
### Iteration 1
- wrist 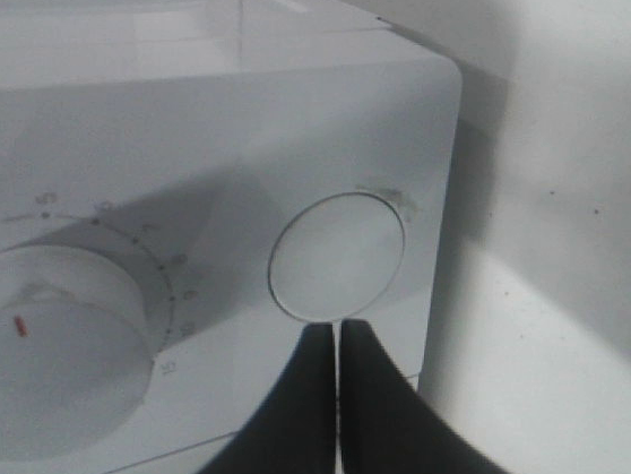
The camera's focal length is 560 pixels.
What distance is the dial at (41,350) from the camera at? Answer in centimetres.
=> About 10 cm from the camera.
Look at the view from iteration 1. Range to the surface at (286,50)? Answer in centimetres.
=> Maybe 13 cm.

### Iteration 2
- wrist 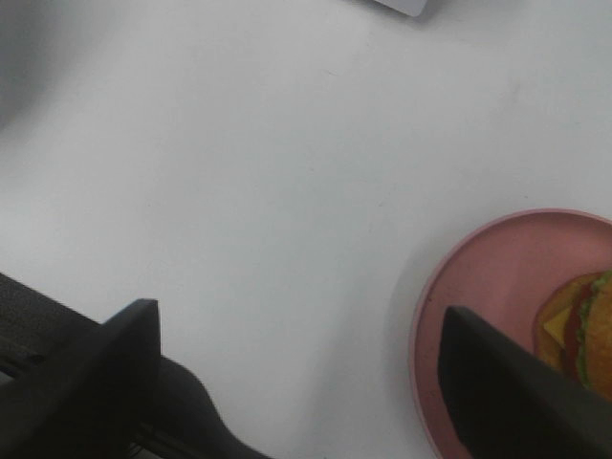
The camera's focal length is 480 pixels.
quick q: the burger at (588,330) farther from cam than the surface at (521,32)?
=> No.
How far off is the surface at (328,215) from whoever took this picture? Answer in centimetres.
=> Looks like 35 cm.
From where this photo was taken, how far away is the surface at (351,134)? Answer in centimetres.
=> About 37 cm.

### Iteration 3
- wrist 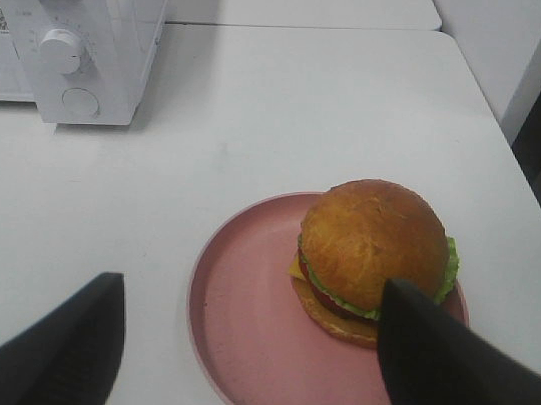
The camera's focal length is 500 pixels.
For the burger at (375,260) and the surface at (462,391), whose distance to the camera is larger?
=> The burger at (375,260) is further.
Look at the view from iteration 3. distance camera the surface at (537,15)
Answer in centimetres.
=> Close to 49 cm.
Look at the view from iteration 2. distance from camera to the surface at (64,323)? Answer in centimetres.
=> Roughly 32 cm.
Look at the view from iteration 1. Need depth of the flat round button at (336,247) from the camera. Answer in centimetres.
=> Its depth is about 13 cm.
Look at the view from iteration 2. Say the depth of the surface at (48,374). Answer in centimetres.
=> It's about 8 cm away.
